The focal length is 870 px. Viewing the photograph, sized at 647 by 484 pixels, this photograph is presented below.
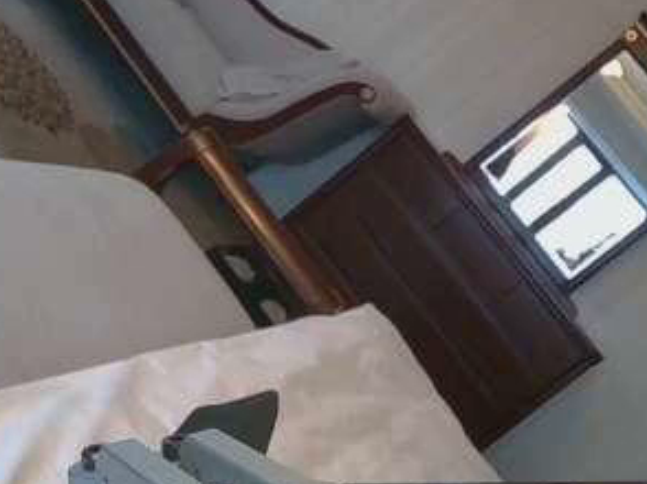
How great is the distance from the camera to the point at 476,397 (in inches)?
125.93

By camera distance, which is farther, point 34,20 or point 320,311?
point 34,20

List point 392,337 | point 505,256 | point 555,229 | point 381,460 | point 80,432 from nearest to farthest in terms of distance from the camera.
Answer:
1. point 80,432
2. point 381,460
3. point 392,337
4. point 505,256
5. point 555,229

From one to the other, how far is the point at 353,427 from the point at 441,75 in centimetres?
264.1

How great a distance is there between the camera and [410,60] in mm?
3689

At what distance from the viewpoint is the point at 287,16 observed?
381.2 cm

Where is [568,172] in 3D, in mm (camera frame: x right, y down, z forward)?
(1019, -287, 3513)

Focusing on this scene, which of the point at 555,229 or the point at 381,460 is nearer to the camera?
the point at 381,460

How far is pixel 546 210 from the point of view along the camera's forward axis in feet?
11.607

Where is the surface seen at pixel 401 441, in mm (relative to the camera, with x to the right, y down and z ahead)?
(124, 309, 1357)

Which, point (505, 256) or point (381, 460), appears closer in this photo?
point (381, 460)

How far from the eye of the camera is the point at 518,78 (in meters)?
3.579

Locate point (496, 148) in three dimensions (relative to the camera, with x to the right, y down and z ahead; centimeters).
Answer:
(72.3, -39.0, 356.4)

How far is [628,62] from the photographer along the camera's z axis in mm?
3444

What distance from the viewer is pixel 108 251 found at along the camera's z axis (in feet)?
4.667

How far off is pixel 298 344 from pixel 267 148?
77.05 inches

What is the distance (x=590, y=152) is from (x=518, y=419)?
44.86 inches

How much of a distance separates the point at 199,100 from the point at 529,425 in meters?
1.866

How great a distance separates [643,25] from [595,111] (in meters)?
0.399

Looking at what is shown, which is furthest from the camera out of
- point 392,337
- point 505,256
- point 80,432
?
point 505,256

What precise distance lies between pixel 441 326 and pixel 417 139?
2.309 feet

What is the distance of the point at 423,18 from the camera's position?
3675 mm

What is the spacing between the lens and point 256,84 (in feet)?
10.719
